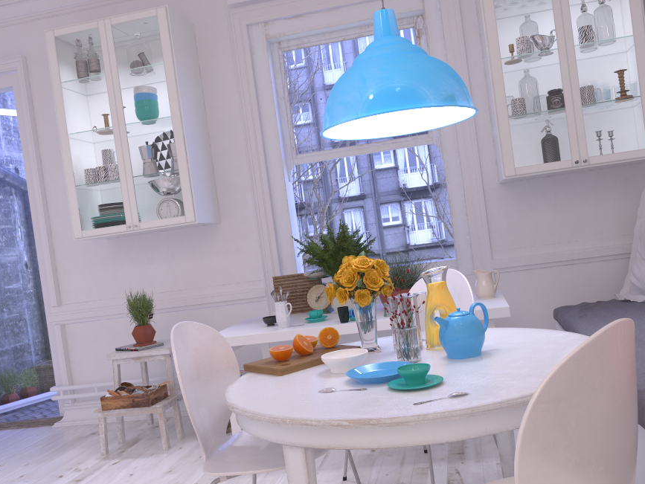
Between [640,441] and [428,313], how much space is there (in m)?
0.77

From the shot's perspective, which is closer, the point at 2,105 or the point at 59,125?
the point at 59,125

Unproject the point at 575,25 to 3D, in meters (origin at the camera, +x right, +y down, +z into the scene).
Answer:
(1.35, -1.16, 3.50)

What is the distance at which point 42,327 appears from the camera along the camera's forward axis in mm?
5561

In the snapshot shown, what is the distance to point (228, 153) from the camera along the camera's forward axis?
4.33 meters

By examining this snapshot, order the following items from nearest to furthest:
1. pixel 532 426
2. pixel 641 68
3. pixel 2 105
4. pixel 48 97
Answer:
pixel 532 426
pixel 641 68
pixel 48 97
pixel 2 105

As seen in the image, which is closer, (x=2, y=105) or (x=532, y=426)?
(x=532, y=426)

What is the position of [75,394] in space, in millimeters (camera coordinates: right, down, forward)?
(-1689, 1044, 4551)

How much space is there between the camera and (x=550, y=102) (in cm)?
354

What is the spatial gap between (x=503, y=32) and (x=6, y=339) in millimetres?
4353

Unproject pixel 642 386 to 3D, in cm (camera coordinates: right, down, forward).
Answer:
(95, 43, 193)

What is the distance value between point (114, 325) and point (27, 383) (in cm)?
144

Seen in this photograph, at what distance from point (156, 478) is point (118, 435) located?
82 centimetres

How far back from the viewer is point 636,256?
3634 millimetres

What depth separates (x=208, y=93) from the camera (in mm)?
4347

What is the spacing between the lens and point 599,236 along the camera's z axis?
388 centimetres

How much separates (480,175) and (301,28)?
1.48 meters

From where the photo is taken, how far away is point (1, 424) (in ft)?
15.5

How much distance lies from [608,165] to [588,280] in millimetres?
715

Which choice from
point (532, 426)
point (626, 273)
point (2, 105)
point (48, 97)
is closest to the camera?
point (532, 426)

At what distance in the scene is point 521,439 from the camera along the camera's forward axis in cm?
97

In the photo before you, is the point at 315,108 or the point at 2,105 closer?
the point at 315,108

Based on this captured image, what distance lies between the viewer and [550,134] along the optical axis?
11.6ft
